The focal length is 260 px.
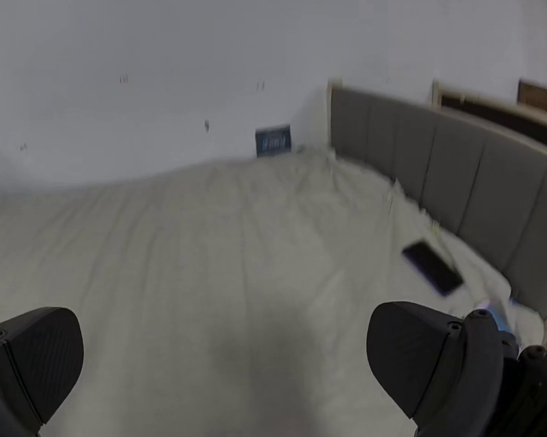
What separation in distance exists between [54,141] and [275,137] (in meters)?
1.109

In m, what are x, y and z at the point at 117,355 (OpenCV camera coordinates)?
(-0.273, 0.271, 0.385)

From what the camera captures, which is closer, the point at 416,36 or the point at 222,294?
the point at 222,294

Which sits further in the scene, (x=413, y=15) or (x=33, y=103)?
(x=413, y=15)

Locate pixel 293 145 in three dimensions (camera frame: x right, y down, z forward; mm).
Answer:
(108, -363, 1274)

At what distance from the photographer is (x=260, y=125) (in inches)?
45.83

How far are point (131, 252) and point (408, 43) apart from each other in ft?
5.438

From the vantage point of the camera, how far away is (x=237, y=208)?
0.783 meters

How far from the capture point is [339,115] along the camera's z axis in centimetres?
104.5

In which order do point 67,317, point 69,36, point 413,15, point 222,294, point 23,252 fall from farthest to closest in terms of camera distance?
1. point 413,15
2. point 69,36
3. point 23,252
4. point 222,294
5. point 67,317

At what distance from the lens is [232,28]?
88.7 centimetres

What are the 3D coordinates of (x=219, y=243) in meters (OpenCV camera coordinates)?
(-0.138, 0.065, 0.653)

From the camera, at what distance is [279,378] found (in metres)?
0.383

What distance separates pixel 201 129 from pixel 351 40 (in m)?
0.877

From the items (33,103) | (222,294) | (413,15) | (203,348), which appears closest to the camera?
(203,348)

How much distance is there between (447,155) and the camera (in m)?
0.551

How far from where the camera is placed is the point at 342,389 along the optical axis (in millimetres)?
360

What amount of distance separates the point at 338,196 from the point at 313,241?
0.719ft

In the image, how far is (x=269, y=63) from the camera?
1015mm

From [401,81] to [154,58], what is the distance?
51.71 inches

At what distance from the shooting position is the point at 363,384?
36.2 cm

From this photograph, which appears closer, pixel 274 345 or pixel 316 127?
pixel 274 345

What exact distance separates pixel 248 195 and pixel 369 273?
18.22 inches
